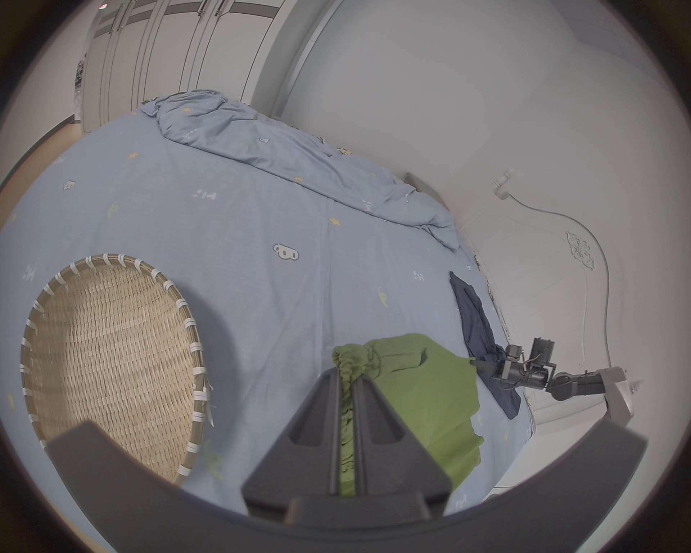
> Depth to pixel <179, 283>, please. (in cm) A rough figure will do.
About 22 centimeters.
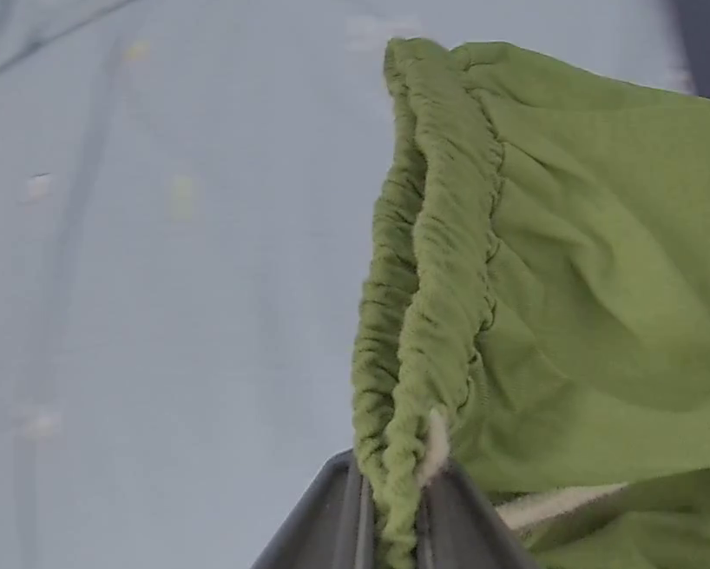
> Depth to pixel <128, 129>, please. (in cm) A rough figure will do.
About 40 centimeters.
